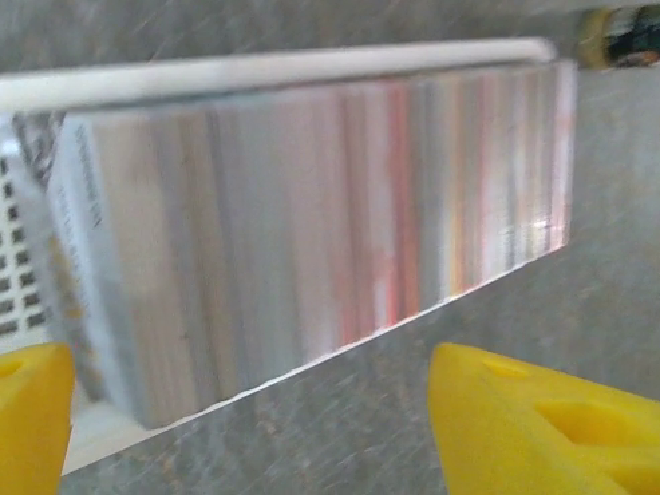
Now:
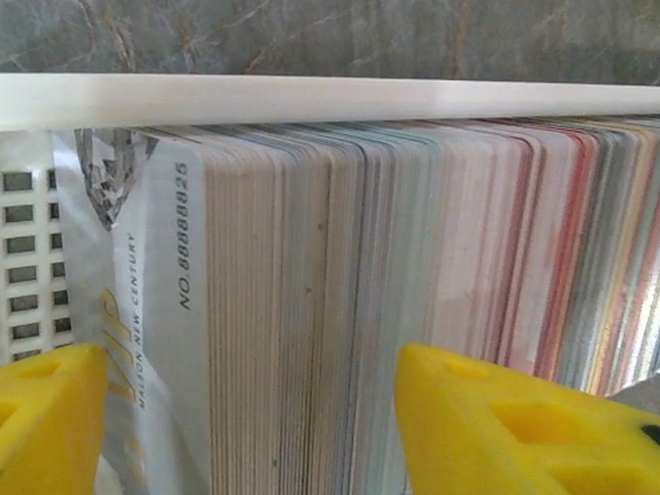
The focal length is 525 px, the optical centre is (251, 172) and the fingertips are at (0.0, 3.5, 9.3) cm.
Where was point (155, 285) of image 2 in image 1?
[79, 219]
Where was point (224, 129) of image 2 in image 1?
[115, 106]
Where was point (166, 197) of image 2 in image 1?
[74, 153]
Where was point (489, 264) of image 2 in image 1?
[332, 181]
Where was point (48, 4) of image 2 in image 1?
out of view
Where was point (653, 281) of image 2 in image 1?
[491, 191]
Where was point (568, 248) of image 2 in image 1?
[400, 166]
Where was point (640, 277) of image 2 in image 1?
[478, 188]
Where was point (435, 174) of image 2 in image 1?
[270, 120]
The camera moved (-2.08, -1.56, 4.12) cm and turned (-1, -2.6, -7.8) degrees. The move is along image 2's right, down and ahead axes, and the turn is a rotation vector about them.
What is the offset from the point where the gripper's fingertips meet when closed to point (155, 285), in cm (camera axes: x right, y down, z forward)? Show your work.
In image 1: (79, 219)
Lens distortion: small
Without the rotation = (79, 219) rotated by (1, 2.6, 7.8) degrees = (101, 187)
Disparity in y = 187 − 285 = -98 px
Pixels from centre = 187 − 172 = 15 px
Depth = (focal length × move down − pixels from centre × move ahead) / disparity = (525 × (-1.56) − 15 × 4.12) / (-98) = (-819 − 61.8) / (-98) = -880.8 / (-98) = 9.0 cm
Right of the camera = (x − centre x) × depth / focal length = (155 − 251) × 9.0 / 525 = -1.6 cm
Down from the camera = (y − centre y) × depth / focal length = (285 − 172) × 9.0 / 525 = 1.9 cm
From the fingertips = (right, down, depth) − fingertips = (-1.6, 1.9, 9.0) − (0.0, 3.5, 9.3) = (-1.6, -1.6, -0.3) cm
Would closing now pinch that exact spot? maybe
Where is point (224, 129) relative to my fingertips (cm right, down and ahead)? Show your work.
In image 1: (115, 106)
Lens distortion: small
Without the rotation = (115, 106) rotated by (1, 2.6, 7.8) degrees = (150, 81)
Disparity in x = 150 − 224 = -74 px
Pixels from centre = 150 − 251 = -101 px
Depth = (focal length × move right − pixels from centre × move ahead) / disparity = (525 × (-2.08) − (-101) × 4.12) / (-74) = (-1092 − (-416.12)) / (-74) = -675.88 / (-74) = 9.1 cm
Right of the camera = (x − centre x) × depth / focal length = (224 − 251) × 9.1 / 525 = -0.5 cm
Down from the camera = (y − centre y) × depth / focal length = (129 − 172) × 9.1 / 525 = -0.7 cm
From the fingertips = (right, down, depth) − fingertips = (-0.5, -0.7, 9.1) − (0.0, 3.5, 9.3) = (-0.5, -4.2, -0.2) cm
Would closing now pinch that exact spot? no
